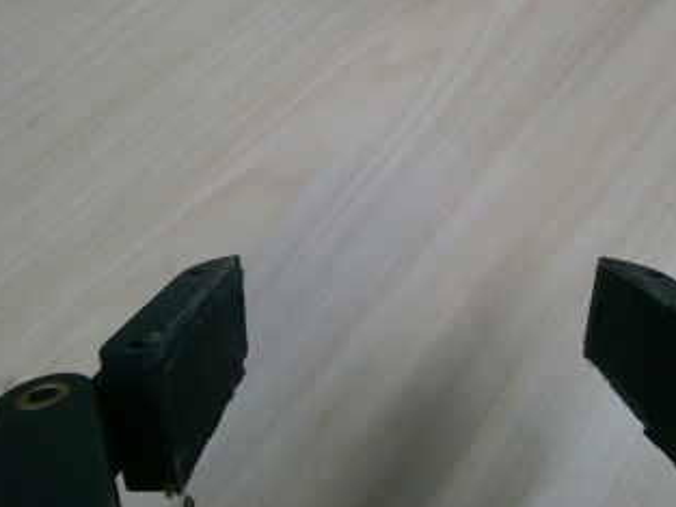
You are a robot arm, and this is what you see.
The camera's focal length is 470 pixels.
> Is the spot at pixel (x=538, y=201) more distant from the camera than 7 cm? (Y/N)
Y.
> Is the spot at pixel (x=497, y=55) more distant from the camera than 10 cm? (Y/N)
Y.
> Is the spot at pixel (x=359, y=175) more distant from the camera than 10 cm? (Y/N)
Y.
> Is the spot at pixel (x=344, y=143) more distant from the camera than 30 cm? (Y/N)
N.
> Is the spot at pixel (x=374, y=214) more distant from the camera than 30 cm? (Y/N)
N.
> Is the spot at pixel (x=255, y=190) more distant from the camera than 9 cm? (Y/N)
Y.
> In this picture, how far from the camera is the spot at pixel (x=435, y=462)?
12.9 cm.
